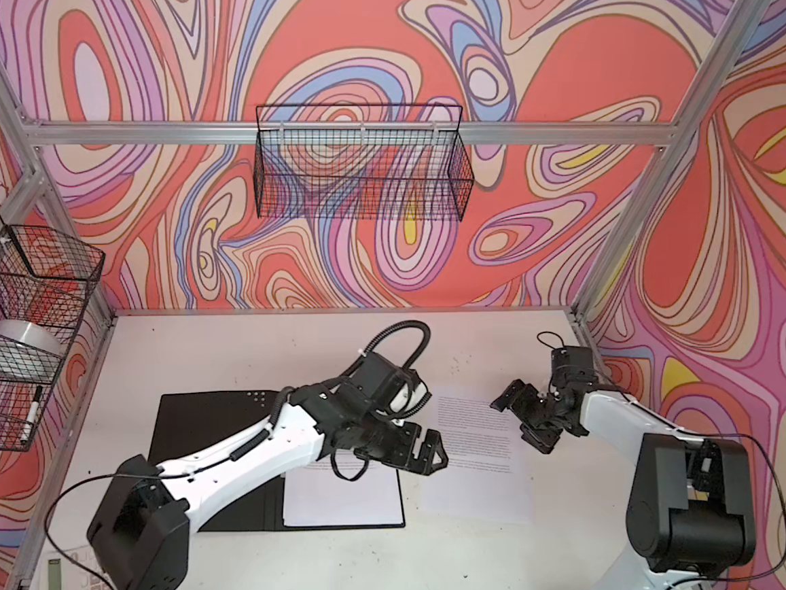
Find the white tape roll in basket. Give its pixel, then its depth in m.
(30, 334), 0.739 m
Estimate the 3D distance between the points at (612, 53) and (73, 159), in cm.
99.1
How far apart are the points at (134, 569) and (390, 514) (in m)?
0.545
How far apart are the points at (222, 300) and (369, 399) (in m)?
0.718
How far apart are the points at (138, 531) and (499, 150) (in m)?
0.931
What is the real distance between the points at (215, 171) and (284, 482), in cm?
62.9
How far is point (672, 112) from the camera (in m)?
0.918
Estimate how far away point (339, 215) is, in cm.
110.2
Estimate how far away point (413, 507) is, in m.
0.918
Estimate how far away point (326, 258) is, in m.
1.169
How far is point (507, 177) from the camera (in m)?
1.024
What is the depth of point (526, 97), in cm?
90.3
